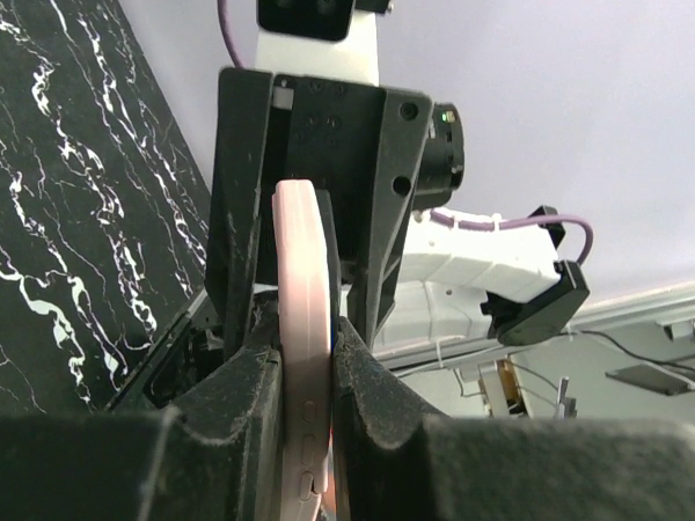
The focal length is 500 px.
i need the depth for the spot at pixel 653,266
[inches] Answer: ~30.9 in
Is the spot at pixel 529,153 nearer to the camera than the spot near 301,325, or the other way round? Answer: the spot near 301,325
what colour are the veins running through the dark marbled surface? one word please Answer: white
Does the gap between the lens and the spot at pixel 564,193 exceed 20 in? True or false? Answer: true
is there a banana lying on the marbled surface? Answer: no, there's no banana on the marbled surface.
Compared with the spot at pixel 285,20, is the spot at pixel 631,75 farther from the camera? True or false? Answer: true
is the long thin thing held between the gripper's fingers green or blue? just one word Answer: pink
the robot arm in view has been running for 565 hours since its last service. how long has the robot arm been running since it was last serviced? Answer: 565 hours
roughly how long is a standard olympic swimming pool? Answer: an olympic swimming pool is 50 metres long.
